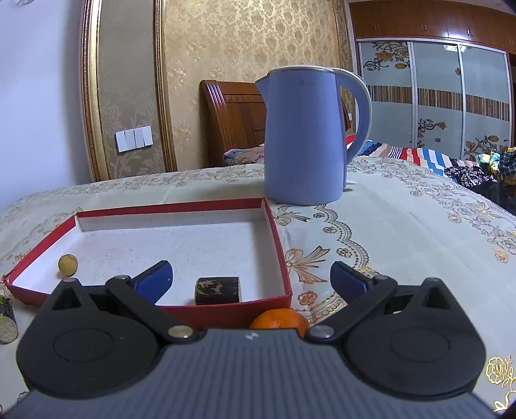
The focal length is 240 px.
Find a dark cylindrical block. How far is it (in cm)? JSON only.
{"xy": [218, 290], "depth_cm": 17.3}
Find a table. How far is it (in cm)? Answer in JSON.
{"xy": [403, 226], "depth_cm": 29.7}
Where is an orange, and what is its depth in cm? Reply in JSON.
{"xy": [279, 318], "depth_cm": 14.5}
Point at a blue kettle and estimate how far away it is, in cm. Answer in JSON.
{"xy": [303, 135], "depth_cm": 36.7}
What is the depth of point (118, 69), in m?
0.820
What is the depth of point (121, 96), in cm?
87.0
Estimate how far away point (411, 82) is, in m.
2.483
